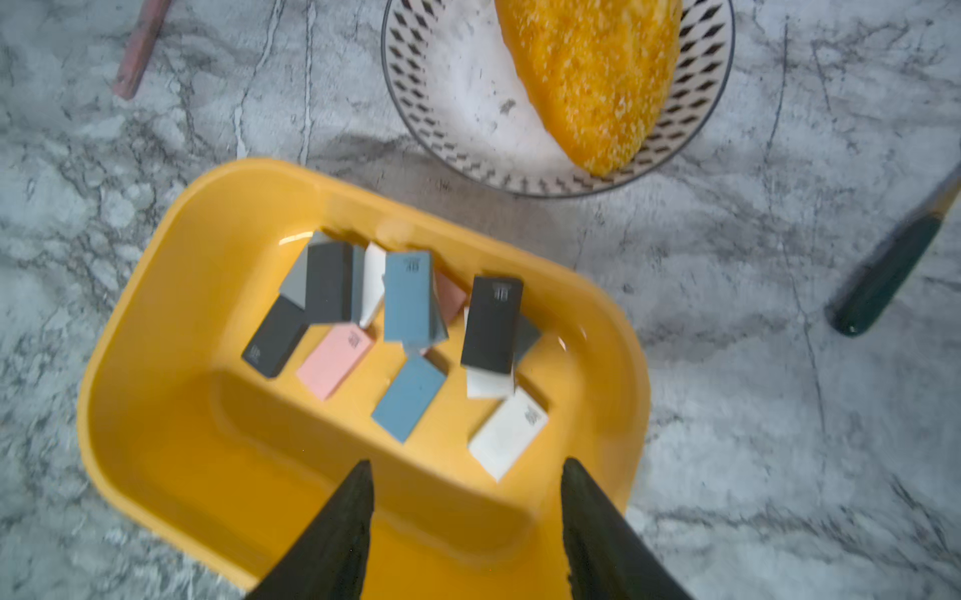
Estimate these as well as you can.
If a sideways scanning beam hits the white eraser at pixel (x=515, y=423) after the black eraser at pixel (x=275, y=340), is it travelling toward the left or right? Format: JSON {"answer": "right"}
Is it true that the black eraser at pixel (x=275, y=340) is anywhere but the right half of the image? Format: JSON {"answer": "yes"}
